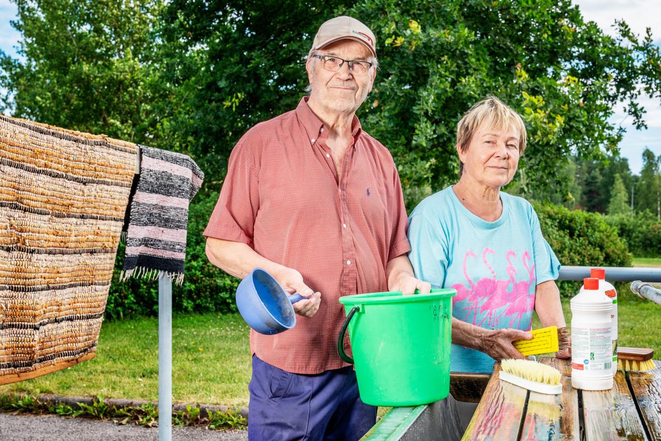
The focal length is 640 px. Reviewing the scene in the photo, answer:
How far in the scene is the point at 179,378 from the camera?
18.3 feet

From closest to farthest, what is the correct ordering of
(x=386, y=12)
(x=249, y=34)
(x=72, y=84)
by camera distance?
(x=386, y=12), (x=249, y=34), (x=72, y=84)

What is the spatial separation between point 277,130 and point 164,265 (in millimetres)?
911

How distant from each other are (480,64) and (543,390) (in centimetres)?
575

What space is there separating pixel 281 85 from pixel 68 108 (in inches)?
409

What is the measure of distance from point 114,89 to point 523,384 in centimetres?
1682

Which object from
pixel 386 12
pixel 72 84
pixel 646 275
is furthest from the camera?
pixel 72 84

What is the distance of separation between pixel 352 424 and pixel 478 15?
6.82 meters

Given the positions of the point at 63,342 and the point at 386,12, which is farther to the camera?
the point at 386,12

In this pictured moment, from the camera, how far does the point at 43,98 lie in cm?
1609

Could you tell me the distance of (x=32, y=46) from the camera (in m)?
18.0

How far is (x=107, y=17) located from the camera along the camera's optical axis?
694 inches

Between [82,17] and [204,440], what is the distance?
1627 cm

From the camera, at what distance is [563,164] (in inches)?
305

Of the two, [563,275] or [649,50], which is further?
[649,50]

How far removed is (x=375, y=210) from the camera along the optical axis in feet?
6.98

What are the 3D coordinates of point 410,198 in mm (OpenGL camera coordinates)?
(1312, 368, -10500)

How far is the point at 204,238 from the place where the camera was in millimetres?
8445

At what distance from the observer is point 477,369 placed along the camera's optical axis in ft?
7.24

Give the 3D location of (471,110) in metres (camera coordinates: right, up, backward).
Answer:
(0.52, 0.40, -2.34)

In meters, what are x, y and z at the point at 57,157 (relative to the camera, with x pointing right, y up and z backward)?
(-0.95, 0.22, -2.21)

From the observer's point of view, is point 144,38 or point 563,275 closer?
point 563,275

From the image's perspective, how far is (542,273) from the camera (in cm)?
230
